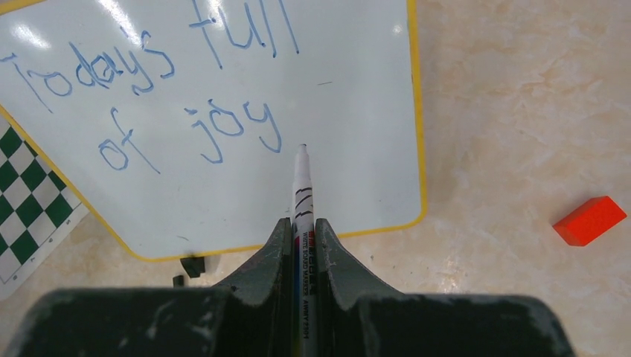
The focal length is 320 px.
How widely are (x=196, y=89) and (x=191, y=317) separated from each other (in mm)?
251

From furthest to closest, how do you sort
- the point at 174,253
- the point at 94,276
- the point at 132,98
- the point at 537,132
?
the point at 94,276 → the point at 174,253 → the point at 537,132 → the point at 132,98

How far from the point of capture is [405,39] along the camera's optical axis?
222 millimetres

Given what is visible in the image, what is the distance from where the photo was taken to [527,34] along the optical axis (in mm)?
364

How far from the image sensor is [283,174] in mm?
302

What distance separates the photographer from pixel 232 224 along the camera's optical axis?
0.347 metres

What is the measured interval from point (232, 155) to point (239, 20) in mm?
115

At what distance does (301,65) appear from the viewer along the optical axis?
0.237 meters

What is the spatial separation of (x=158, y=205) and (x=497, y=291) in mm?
368

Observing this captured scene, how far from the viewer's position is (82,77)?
0.251 meters

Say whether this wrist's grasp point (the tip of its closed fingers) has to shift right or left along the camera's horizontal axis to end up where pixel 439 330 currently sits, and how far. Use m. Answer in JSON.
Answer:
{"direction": "right", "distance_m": 0.016}

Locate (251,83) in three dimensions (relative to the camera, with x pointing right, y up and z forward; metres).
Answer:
(-0.049, 0.075, 0.248)

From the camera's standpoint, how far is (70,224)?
44.8 cm

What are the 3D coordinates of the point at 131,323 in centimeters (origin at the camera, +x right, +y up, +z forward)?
(-1.8, -1.4, 3.1)

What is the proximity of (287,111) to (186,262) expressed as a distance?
0.743ft

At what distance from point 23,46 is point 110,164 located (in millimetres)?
110

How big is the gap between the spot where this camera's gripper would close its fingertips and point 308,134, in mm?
138

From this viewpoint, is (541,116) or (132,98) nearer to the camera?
(132,98)

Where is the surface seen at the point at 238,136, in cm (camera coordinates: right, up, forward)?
(-6.7, 3.8, 27.8)

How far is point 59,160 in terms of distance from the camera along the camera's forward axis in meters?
0.304

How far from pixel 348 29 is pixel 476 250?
265 mm

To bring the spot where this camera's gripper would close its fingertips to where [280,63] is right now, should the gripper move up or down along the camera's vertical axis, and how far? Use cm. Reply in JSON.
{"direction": "up", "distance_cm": 10.7}

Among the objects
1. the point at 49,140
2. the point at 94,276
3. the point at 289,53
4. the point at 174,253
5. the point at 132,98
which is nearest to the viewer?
the point at 289,53

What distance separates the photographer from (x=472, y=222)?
34.9cm

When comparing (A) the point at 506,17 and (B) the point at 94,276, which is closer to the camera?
(A) the point at 506,17

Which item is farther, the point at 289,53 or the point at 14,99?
the point at 14,99

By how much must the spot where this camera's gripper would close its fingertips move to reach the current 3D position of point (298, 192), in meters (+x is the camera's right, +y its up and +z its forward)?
(-0.004, 0.015, 0.006)
